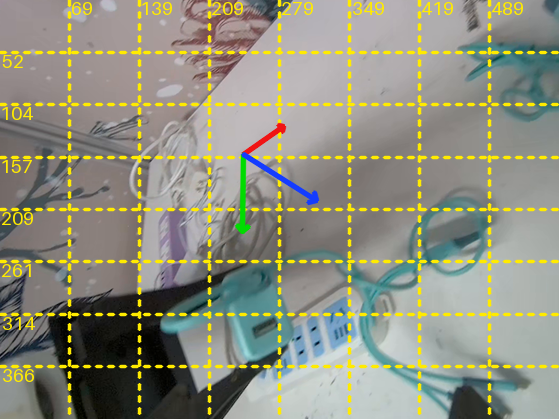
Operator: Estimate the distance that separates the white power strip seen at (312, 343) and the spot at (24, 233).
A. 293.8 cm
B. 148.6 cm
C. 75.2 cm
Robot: C.
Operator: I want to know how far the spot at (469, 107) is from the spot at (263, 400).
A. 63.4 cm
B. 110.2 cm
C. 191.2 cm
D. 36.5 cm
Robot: D.
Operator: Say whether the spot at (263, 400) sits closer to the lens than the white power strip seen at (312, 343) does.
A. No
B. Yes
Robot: A.
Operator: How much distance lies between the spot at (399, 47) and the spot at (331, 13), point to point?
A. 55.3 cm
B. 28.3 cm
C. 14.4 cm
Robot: C.
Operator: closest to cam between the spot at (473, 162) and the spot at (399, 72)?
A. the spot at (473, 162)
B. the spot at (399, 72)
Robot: A.
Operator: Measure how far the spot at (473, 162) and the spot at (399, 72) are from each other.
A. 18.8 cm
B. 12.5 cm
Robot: B.
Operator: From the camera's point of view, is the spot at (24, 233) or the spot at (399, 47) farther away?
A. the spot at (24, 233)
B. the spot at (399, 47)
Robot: A.
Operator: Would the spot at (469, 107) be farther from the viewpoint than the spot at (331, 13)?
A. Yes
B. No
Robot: B.
